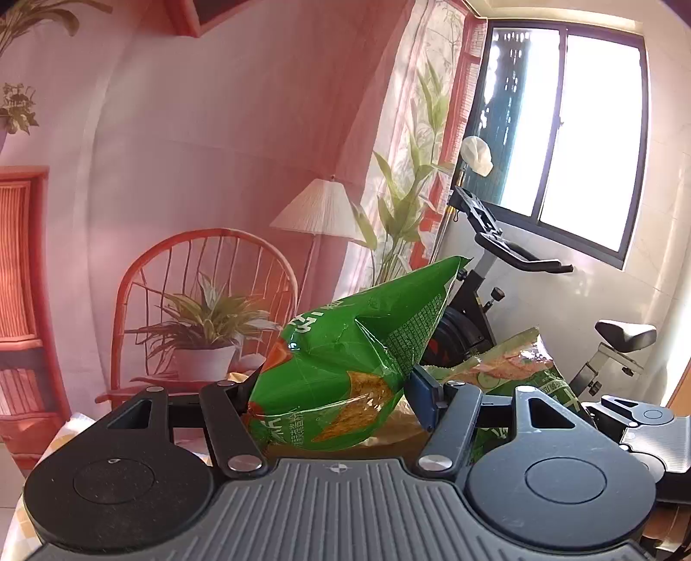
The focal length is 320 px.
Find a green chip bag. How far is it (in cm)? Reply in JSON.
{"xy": [337, 369], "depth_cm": 11.6}
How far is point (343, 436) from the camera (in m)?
0.116
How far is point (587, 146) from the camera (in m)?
1.090
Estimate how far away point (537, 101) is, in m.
1.271
